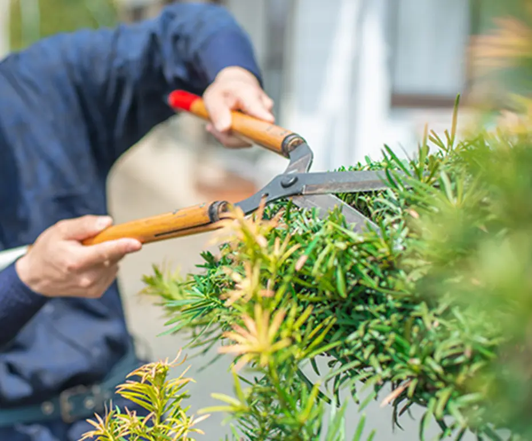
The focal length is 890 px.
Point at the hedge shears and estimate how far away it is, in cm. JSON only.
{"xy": [271, 193], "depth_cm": 90.1}
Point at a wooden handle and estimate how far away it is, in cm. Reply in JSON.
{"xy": [166, 224], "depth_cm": 97.2}
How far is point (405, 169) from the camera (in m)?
0.777
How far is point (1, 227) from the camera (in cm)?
143.6
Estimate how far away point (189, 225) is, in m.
0.942
